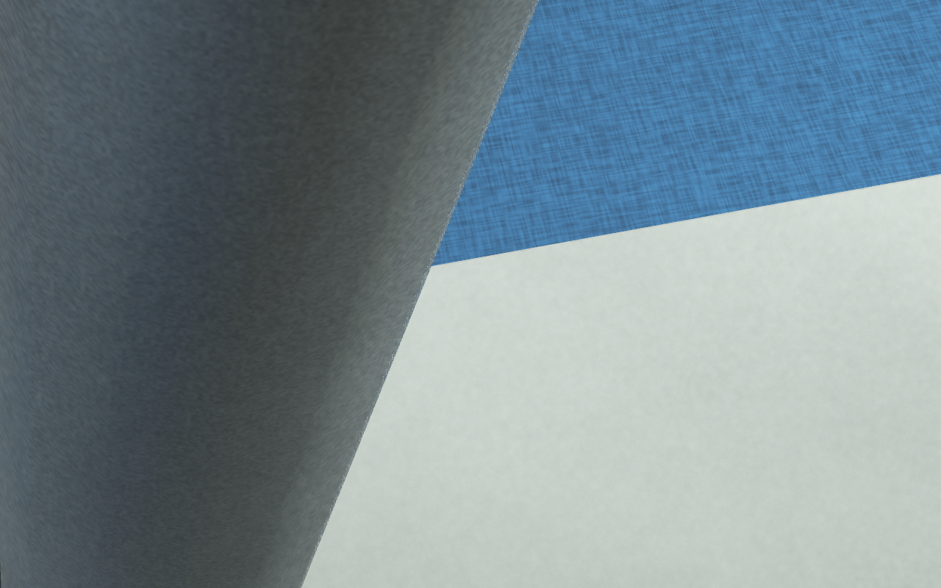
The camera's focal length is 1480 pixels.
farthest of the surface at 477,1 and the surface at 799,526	the surface at 799,526
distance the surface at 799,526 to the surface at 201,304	0.426 m
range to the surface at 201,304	0.193 m
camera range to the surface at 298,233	0.181 m
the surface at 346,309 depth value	0.202 m
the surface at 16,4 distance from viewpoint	0.164 m
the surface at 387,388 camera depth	0.608 m
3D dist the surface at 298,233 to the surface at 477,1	0.040 m
